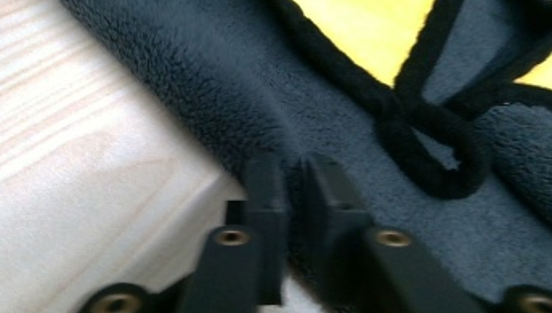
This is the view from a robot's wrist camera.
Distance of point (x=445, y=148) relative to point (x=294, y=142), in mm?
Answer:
64mm.
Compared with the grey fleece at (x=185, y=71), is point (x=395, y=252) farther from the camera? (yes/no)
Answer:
No.
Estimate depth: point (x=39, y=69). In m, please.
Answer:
0.115m.
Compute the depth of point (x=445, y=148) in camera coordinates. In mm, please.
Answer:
131mm.
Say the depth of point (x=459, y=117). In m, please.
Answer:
0.135m.
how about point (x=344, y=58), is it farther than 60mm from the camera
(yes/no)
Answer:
Yes.
